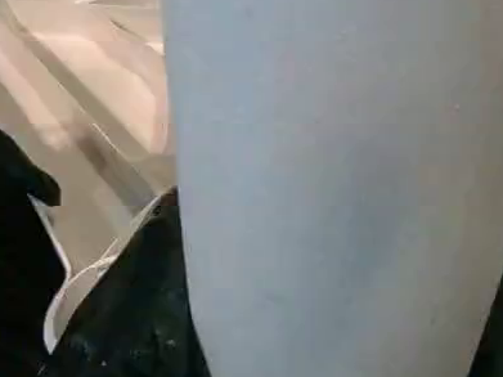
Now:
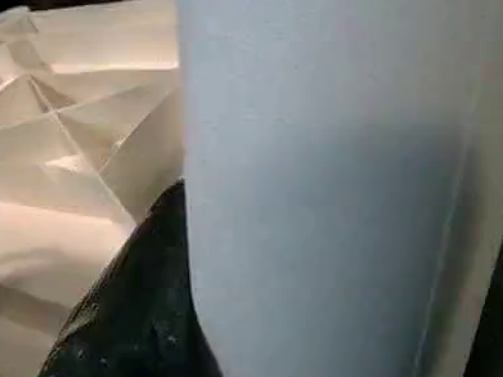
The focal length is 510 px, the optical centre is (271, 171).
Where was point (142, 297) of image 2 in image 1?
on the gripper
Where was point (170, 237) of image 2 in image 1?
on the gripper
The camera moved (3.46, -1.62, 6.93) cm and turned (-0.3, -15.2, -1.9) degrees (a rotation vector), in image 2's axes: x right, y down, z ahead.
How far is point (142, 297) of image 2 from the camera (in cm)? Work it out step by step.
Match in image 1: it moves with the camera, so can't triangulate
Estimated depth ≈ 6.8 cm
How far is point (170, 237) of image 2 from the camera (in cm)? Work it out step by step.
Match in image 1: it moves with the camera, so can't triangulate
Estimated depth ≈ 7.7 cm
